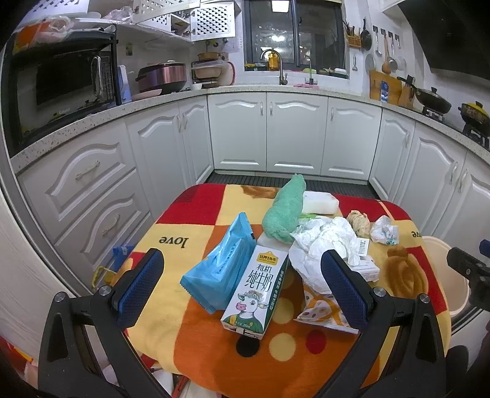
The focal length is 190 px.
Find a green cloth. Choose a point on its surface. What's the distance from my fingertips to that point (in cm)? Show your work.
Where the fingertips would meet: at (242, 249), depth ≈ 13.1 cm
Green cloth: at (283, 214), depth ≈ 26.6 cm
Ahead = object depth - fingertip depth = 26.6 - 13.1 = 13.5 cm
Right of the fingertips ≈ 5.8 cm
Down from the fingertips ≈ -1.5 cm
Total distance = sqrt(ahead^2 + right^2 + down^2) = sqrt(13.5^2 + 5.8^2 + (-1.5)^2) = 14.8 cm
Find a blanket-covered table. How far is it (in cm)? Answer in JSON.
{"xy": [196, 330], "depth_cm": 18.4}
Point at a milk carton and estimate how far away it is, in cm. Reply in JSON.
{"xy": [257, 287], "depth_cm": 19.8}
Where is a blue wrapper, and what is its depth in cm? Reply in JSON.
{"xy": [220, 267], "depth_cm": 20.4}
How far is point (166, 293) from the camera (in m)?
0.228
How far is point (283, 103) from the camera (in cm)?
120.9
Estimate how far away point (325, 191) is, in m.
1.365
